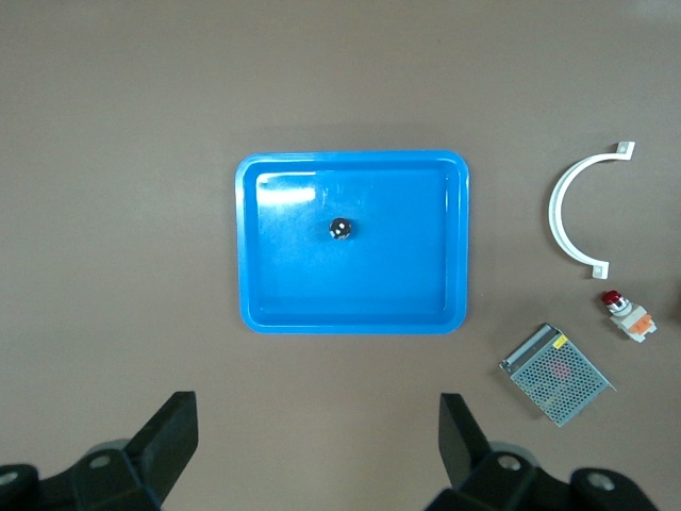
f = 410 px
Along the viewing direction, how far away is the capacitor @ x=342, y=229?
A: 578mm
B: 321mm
A
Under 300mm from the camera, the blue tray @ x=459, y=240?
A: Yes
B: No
B
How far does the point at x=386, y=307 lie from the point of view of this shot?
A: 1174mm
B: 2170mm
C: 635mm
C
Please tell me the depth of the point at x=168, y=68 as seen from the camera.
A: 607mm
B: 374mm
A
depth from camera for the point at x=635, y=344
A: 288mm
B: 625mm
B
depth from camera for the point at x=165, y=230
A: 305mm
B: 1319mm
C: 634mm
C
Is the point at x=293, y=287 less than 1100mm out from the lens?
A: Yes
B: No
A
